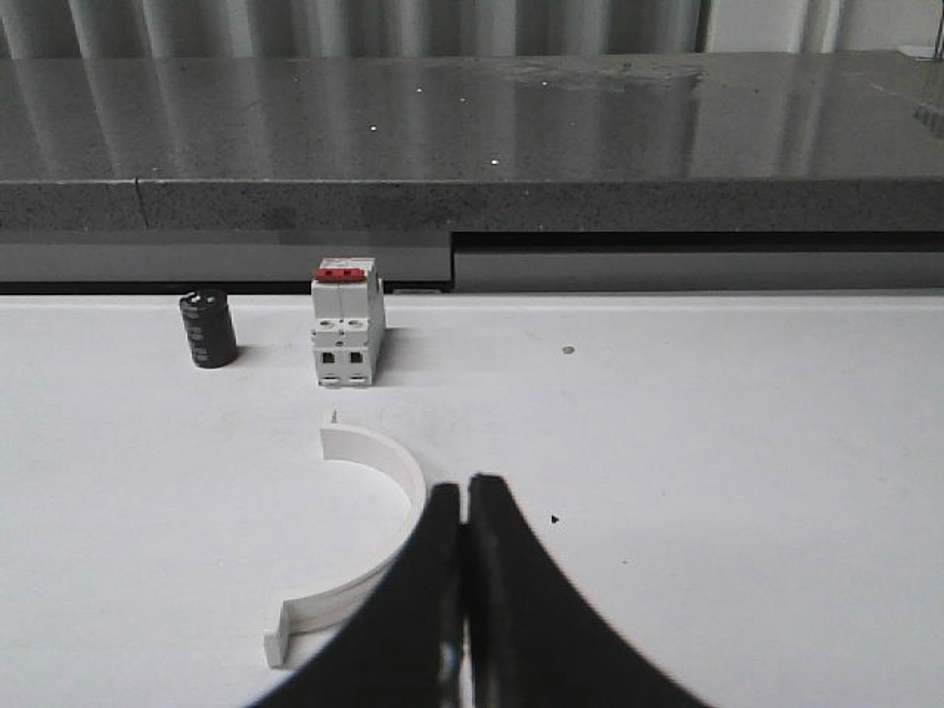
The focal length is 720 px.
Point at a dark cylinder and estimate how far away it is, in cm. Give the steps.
Position in the image: (204, 309)
Endpoints: (200, 289), (216, 366)
Span in pixels = √((216 - 200)² + (366 - 289)²) = 79 px
Real span ≈ 5.2 cm
Distance = focal length × real span / span in pixels = 720 × 5.2 / 79 = 47.4 cm
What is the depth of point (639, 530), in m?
0.355
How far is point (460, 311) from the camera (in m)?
0.559
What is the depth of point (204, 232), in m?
0.561
